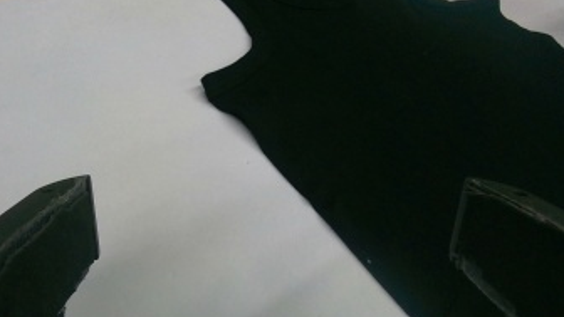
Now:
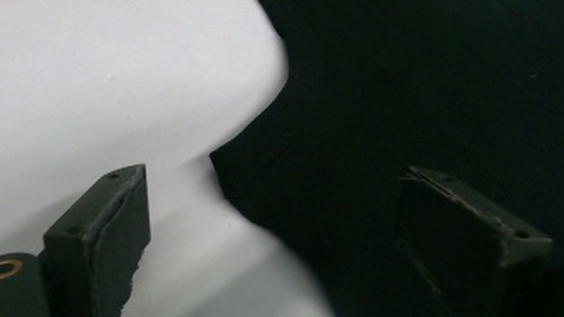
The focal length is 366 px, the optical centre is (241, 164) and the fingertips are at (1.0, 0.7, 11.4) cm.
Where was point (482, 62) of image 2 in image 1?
[389, 47]
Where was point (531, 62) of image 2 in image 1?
[429, 46]
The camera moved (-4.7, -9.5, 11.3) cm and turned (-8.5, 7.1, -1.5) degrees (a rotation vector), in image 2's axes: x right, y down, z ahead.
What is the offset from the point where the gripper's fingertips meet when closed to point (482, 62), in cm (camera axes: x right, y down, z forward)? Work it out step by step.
Same point in image 1: (389, 47)
Lens distortion: small
With the camera's turn undone = (389, 47) rotated by (8.5, -7.1, 1.5) degrees = (349, -6)
Parallax in x = 349 − 482 = -133 px
Pixels from centre = 349 − 241 = 108 px
Depth = (focal length × move right − pixels from centre × move ahead) / parallax = (366 × (-4.7) − 108 × 11.3) / (-133) = (-1720.2 − 1220.4) / (-133) = -2940.6 / (-133) = 22.1 cm
Right of the camera ≈ 14.7 cm
Down from the camera ≈ -6.2 cm
Offset = (right, down, depth) − fingertips = (14.7, -6.2, 22.1) − (1.0, 0.7, 11.4) = (13.7, -6.9, 10.7) cm
If I closed now, would that point be between the fingertips? no
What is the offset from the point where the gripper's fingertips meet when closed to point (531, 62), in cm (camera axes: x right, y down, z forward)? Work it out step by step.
Same point in image 1: (429, 46)
Lens distortion: small
With the camera's turn undone = (429, 46) rotated by (8.5, -7.1, 1.5) degrees = (387, -4)
Parallax in x = 387 − 531 = -144 px
Pixels from centre = 387 − 241 = 146 px
Depth = (focal length × move right − pixels from centre × move ahead) / parallax = (366 × (-4.7) − 146 × 11.3) / (-144) = (-1720.2 − 1649.8) / (-144) = -3370 / (-144) = 23.4 cm
Right of the camera ≈ 18.7 cm
Down from the camera ≈ -6.6 cm
Offset = (right, down, depth) − fingertips = (18.7, -6.6, 23.4) − (1.0, 0.7, 11.4) = (17.7, -7.3, 12.0) cm
If I closed now, would that point be between the fingertips? no
